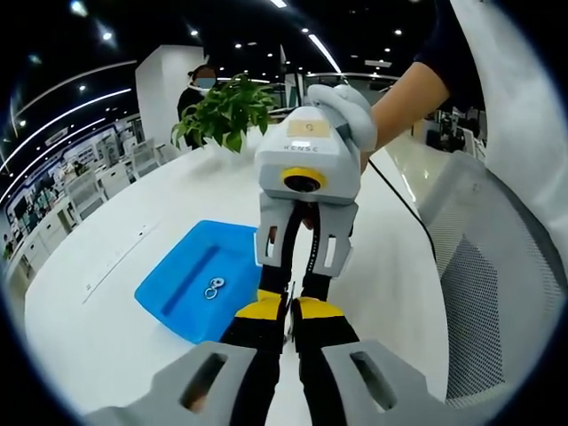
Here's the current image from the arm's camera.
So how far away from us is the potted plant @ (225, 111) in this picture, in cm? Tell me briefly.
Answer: In this image, the depth of the potted plant @ (225, 111) is roughly 50.0 centimeters.
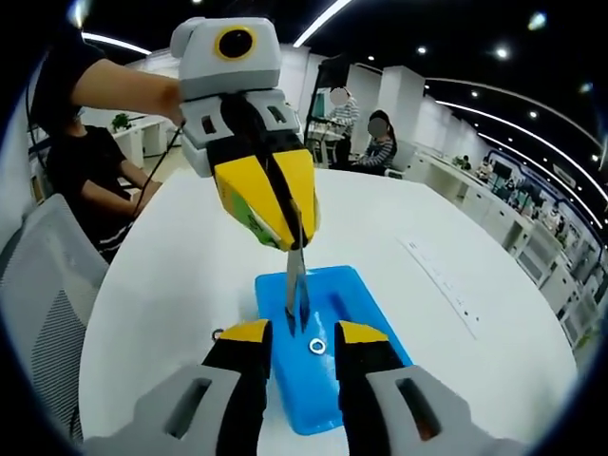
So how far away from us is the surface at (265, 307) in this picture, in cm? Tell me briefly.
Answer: In this image, the depth of the surface at (265, 307) is roughly 18.2 centimeters.
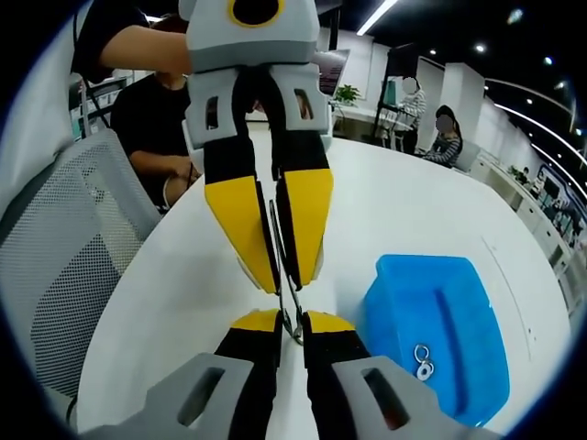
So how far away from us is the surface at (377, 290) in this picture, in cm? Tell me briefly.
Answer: In this image, the depth of the surface at (377, 290) is roughly 13.7 centimeters.
